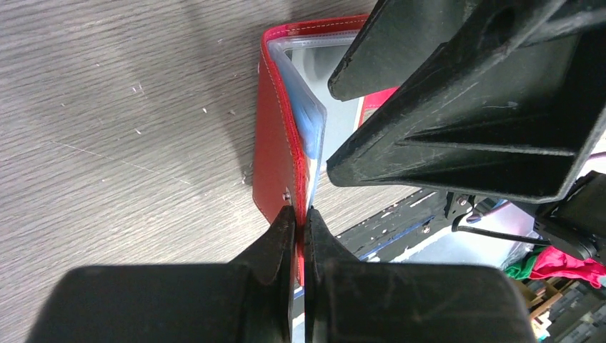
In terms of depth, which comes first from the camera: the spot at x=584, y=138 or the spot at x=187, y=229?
The nearer one is the spot at x=584, y=138.
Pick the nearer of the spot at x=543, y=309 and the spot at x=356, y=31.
That's the spot at x=356, y=31.
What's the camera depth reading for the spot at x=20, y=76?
Close to 12.1 cm.
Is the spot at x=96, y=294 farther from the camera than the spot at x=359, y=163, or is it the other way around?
I think the spot at x=359, y=163.
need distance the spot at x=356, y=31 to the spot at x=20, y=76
roughly 15.5 cm
